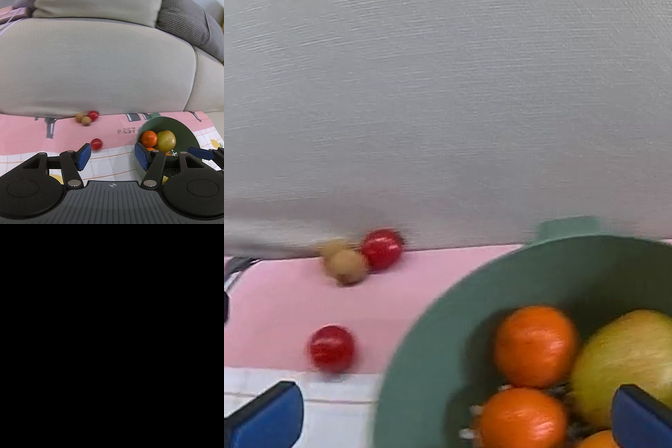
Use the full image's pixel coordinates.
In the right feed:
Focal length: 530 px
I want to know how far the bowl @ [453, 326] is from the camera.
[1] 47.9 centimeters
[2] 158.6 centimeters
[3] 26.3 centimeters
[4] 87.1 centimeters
[3]
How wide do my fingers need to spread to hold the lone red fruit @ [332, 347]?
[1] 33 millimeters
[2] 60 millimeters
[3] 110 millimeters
[1]
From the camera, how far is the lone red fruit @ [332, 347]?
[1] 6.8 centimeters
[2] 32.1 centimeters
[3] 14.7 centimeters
[2]
